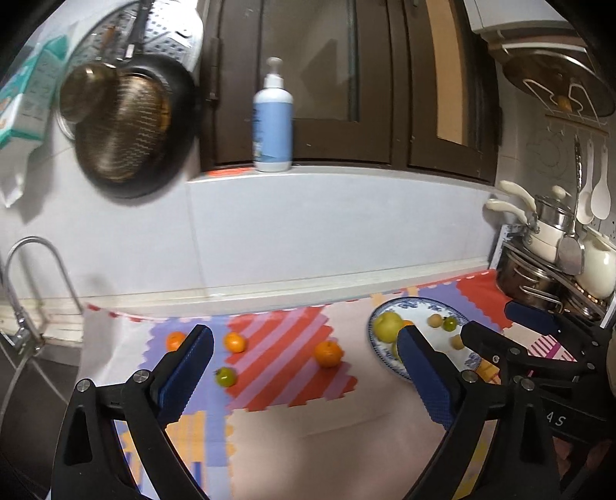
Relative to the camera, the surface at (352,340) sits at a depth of 36 cm.
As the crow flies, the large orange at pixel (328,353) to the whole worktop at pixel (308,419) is 10 cm.
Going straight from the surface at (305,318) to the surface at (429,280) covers 29 cm.
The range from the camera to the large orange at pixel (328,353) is 31 cm.
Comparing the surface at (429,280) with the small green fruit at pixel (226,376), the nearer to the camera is the small green fruit at pixel (226,376).
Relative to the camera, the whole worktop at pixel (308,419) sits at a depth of 24 cm.
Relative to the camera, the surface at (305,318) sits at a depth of 41 cm.
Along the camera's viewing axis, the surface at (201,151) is 34 cm out.
